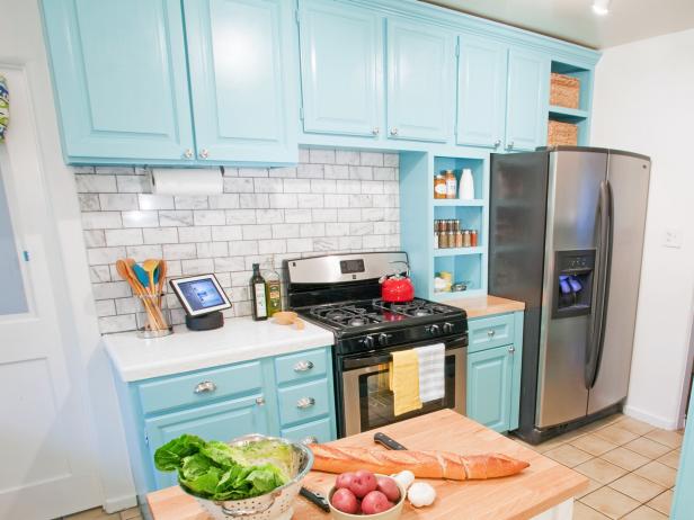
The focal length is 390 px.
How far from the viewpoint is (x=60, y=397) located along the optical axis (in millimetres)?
1958

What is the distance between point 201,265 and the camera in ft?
6.93

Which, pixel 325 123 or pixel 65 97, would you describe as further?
pixel 325 123

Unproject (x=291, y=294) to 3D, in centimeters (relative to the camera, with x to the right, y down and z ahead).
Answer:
(-32, 20, 227)

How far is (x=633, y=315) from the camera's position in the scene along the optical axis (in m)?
2.73

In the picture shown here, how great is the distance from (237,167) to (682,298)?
291 cm

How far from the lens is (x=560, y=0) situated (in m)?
2.12

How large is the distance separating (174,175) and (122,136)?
26 centimetres

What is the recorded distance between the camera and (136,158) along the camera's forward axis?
163 cm

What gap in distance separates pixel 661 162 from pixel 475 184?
4.01 feet

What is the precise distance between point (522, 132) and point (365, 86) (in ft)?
3.92

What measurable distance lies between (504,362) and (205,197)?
6.63ft

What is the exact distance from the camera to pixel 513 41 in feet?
8.14

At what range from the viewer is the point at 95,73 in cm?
152

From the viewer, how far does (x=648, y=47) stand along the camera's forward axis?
261 centimetres

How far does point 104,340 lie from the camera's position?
1879mm

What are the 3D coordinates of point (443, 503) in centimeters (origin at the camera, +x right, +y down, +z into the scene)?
(20, 52, 83)

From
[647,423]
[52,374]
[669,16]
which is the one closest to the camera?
[52,374]

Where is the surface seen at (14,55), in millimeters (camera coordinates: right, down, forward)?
(-1448, -889, 1705)

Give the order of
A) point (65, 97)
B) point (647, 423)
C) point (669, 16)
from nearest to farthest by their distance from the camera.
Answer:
point (65, 97), point (669, 16), point (647, 423)

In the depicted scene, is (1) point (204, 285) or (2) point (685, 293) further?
(2) point (685, 293)

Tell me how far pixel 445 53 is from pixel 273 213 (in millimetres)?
1361

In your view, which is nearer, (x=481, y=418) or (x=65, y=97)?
(x=65, y=97)
